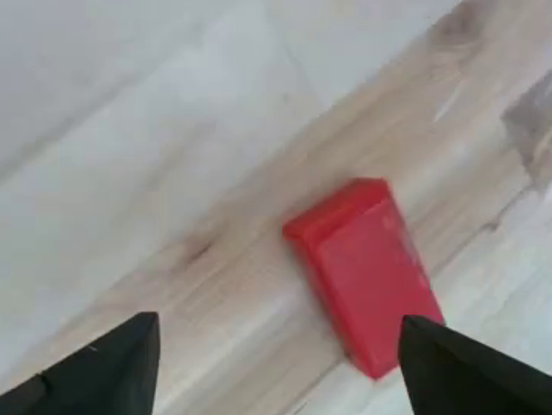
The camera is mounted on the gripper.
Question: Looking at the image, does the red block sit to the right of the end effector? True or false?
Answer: true

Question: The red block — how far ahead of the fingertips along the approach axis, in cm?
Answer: approximately 5.4 cm

